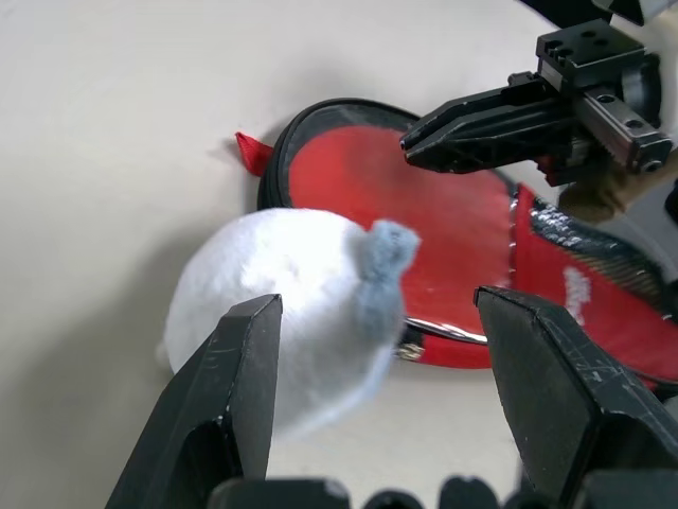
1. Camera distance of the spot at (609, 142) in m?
0.151 metres.
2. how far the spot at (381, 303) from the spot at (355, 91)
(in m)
0.222 metres.
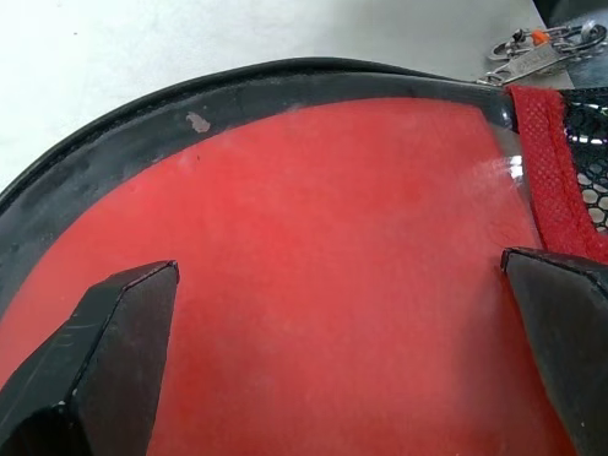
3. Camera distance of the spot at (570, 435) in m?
0.082 metres.
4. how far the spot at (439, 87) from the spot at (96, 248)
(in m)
0.098 metres.
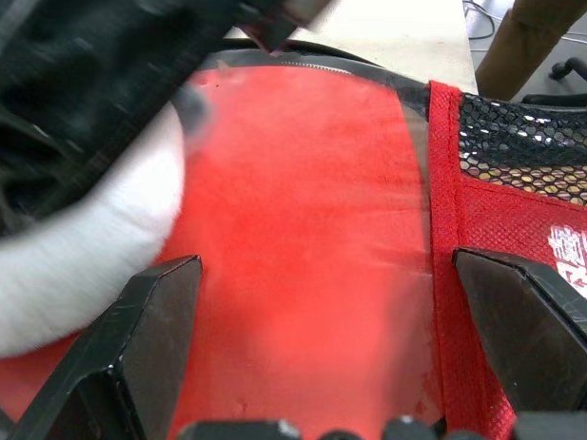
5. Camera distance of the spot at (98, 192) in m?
0.076 metres.
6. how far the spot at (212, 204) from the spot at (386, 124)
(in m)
0.070 metres.
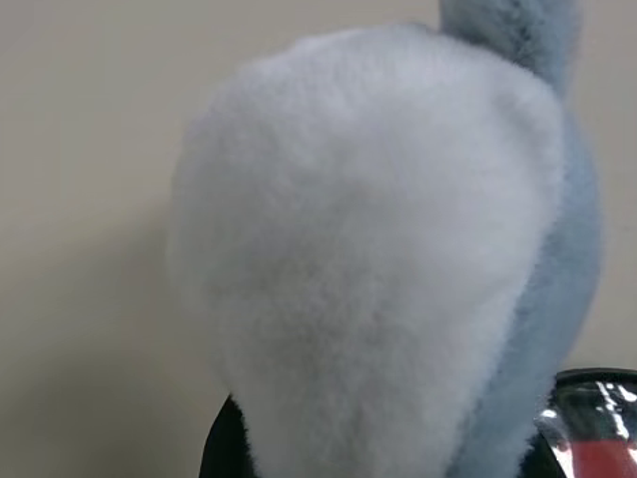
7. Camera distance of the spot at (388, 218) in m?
0.062 metres.
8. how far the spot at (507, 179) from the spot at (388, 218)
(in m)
0.014 metres.
